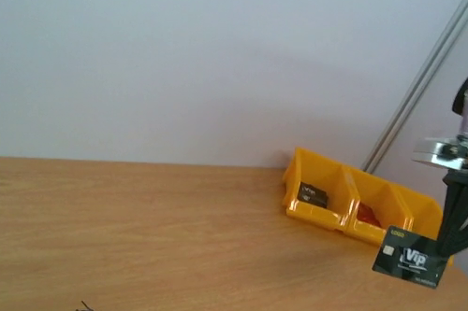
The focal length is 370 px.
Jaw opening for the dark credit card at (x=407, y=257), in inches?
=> Roughly 2.0 in.
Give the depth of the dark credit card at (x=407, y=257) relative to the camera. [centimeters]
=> I'd estimate 39.9 cm.
